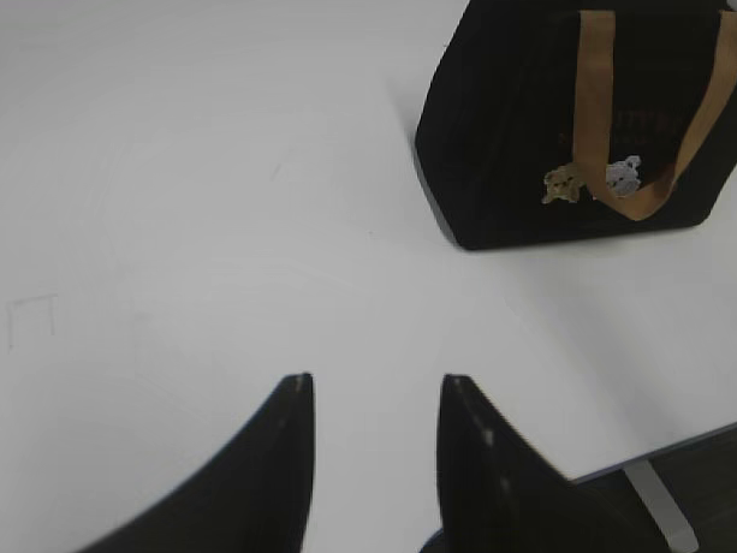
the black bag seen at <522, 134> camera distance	33.0 cm
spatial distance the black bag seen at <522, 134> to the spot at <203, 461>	23.9 cm
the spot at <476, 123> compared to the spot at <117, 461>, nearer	the spot at <117, 461>
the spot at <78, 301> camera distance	32.9 cm
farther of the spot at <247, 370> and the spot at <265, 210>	the spot at <265, 210>
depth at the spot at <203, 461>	28.4 cm
